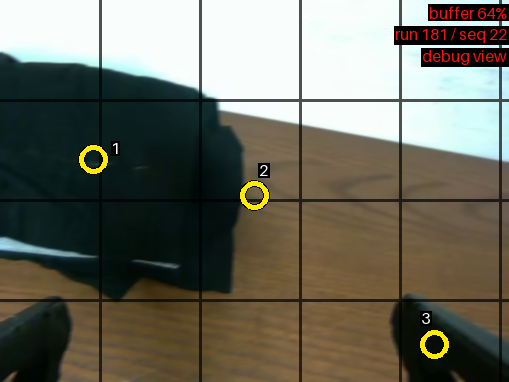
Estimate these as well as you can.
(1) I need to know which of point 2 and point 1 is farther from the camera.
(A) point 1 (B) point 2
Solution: (B) point 2
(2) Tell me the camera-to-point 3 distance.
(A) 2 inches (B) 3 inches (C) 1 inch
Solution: (B) 3 inches
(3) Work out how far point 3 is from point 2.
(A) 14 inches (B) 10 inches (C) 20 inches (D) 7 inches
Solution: (A) 14 inches
